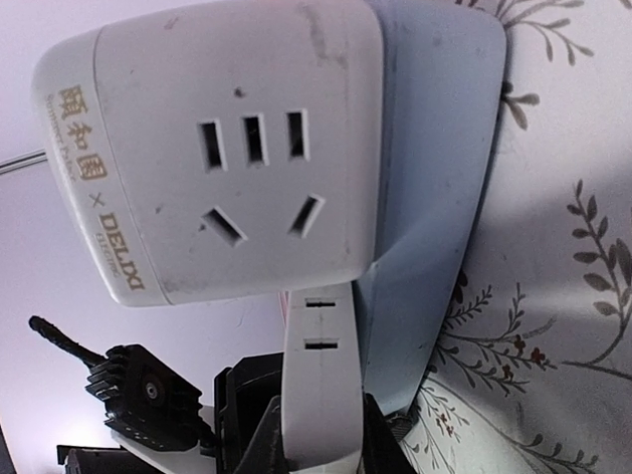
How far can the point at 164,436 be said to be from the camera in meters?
0.119

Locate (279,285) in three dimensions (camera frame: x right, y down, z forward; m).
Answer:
(-0.007, 0.010, 0.068)

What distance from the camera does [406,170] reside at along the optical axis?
0.065 m

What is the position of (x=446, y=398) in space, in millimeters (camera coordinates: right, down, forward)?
(45, 56, 105)

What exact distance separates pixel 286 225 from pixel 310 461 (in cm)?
5.0

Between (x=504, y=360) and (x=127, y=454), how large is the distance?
22.1 cm

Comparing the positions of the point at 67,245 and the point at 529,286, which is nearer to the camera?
the point at 529,286

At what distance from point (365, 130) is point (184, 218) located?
0.034 m

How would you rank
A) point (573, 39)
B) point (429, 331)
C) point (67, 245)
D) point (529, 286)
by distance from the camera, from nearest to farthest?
point (573, 39) → point (529, 286) → point (429, 331) → point (67, 245)

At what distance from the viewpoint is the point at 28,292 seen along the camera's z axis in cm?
67.8

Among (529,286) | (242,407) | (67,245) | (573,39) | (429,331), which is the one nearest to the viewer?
(573,39)

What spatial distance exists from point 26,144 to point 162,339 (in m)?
0.653

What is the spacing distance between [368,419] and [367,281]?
0.035m

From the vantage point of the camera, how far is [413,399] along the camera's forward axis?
0.134 metres

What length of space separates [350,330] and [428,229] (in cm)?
3.1

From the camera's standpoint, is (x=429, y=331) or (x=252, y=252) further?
(x=429, y=331)

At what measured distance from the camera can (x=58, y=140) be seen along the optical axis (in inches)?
1.72

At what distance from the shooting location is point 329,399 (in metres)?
0.068

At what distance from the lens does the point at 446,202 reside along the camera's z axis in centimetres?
7.1

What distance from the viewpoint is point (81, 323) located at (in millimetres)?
695

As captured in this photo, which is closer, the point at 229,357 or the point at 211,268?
the point at 211,268

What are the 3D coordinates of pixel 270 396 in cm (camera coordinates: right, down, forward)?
(-2.7, 9.4, 18.6)

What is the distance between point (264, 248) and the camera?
0.203ft
